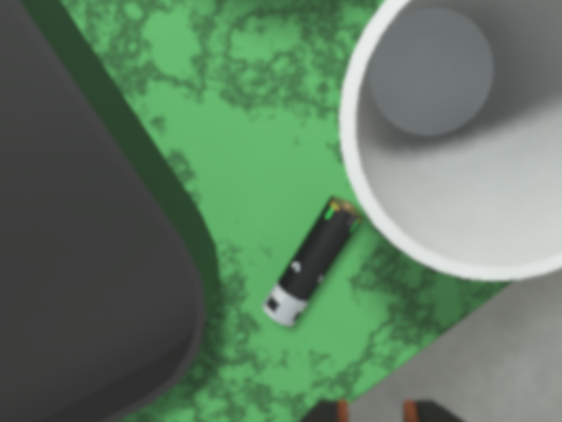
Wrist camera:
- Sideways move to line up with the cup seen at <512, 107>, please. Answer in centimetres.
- 4.8 centimetres right, roughly.
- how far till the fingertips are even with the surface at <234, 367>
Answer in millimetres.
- 115 millimetres or so.
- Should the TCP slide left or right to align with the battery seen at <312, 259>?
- I'm going with left.
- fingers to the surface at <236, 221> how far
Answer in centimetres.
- Looks like 12.4 centimetres.
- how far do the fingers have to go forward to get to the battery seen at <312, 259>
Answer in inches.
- Roughly 4.0 inches.
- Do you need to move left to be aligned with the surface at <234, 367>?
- Yes
